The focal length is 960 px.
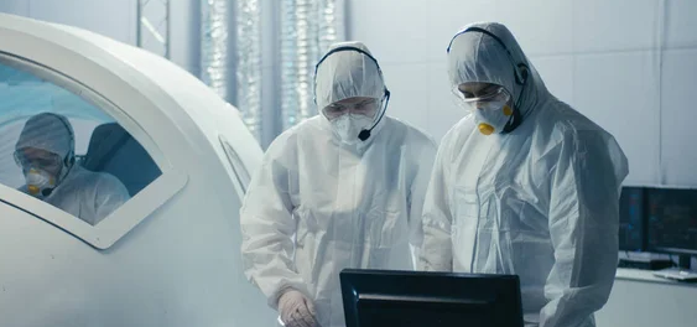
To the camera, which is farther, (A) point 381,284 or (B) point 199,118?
(B) point 199,118

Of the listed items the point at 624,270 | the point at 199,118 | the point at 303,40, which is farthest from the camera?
the point at 303,40

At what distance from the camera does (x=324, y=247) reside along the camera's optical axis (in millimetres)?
2900

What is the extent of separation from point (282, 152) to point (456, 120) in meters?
2.89

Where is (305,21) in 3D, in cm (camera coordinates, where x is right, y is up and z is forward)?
(-27, 89, 597)

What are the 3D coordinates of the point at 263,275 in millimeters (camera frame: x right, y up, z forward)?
(-254, -333, 2845)

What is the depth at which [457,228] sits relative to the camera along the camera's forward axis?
2658 mm

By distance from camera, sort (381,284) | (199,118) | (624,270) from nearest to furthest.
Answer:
(381,284), (199,118), (624,270)

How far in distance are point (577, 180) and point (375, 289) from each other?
2.04ft

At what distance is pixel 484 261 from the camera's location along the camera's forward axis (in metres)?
2.56

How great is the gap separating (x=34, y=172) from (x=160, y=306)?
1.84 feet

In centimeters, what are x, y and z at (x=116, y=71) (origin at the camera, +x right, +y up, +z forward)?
(-77, 31, 320)

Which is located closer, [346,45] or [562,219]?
[562,219]

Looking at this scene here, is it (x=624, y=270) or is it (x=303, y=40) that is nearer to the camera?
(x=624, y=270)

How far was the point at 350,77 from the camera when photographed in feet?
9.44

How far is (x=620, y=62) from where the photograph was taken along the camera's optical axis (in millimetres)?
5014

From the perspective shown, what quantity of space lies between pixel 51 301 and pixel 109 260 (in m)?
0.25

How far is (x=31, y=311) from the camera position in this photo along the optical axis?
2622mm

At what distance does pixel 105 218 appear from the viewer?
2935mm

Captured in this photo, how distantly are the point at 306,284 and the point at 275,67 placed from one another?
13.3ft

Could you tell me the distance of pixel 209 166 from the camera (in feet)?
10.9

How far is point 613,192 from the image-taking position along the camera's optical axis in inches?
91.9

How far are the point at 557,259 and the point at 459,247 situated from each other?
38 centimetres
